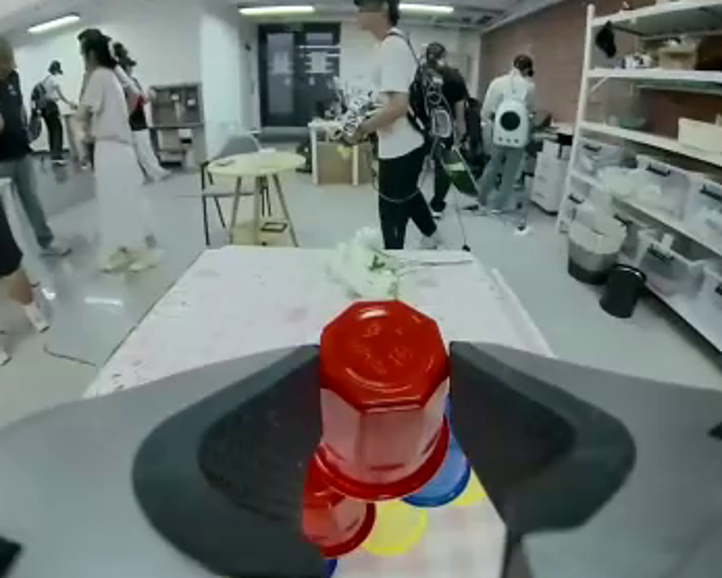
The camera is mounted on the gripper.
pixel (x=192, y=121) camera depth ... 3.79m
pixel (x=213, y=229) camera depth ... 2.53m
pixel (x=217, y=53) camera depth ... 3.65m
pixel (x=514, y=38) camera depth ... 3.59m
pixel (x=604, y=132) camera depth ... 1.74m
